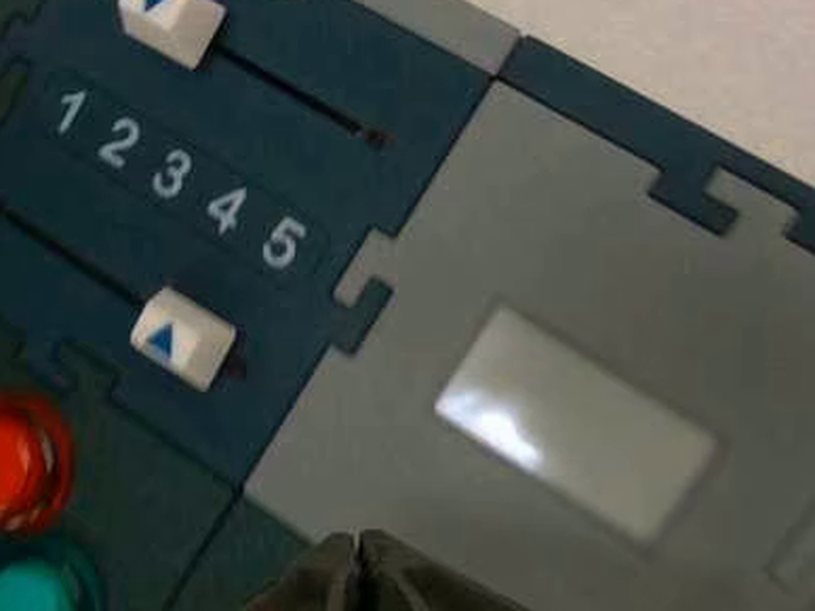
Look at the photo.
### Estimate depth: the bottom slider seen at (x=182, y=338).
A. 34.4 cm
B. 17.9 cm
B.

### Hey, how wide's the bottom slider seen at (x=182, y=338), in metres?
0.019 m

